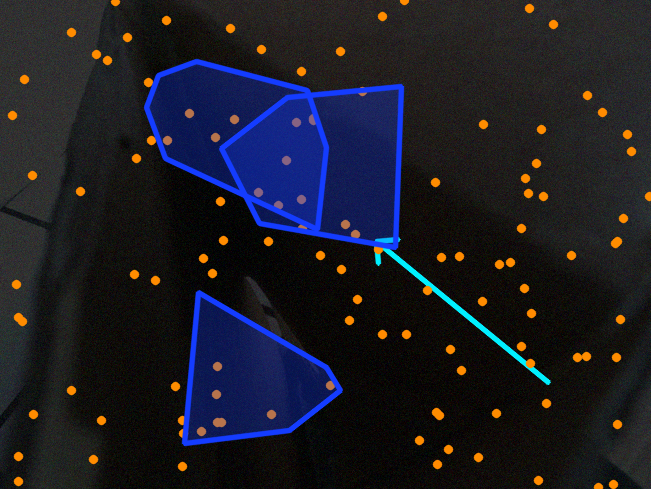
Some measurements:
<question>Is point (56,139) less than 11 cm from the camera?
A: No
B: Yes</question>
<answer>A: No</answer>
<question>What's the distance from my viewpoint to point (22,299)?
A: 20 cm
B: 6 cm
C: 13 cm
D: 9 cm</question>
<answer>A: 20 cm</answer>
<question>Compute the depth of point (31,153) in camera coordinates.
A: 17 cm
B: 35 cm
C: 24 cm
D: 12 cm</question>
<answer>C: 24 cm</answer>
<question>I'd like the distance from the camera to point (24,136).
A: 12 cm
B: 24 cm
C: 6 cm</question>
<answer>B: 24 cm</answer>
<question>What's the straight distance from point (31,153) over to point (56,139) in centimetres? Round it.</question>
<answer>2 cm</answer>
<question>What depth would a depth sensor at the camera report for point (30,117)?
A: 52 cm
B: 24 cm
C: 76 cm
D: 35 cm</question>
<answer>B: 24 cm</answer>
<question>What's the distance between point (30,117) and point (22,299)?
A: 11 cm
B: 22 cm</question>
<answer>A: 11 cm</answer>
